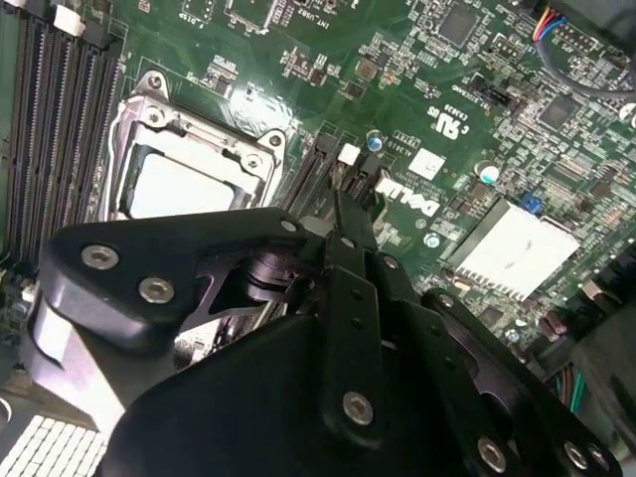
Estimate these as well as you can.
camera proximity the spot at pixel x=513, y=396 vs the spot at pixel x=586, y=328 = spot at pixel x=513, y=396
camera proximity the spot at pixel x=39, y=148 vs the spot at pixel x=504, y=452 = spot at pixel x=504, y=452
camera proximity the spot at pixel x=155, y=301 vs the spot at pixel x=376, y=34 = spot at pixel x=155, y=301
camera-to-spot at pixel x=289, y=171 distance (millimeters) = 184
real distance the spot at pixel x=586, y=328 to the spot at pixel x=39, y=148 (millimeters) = 294
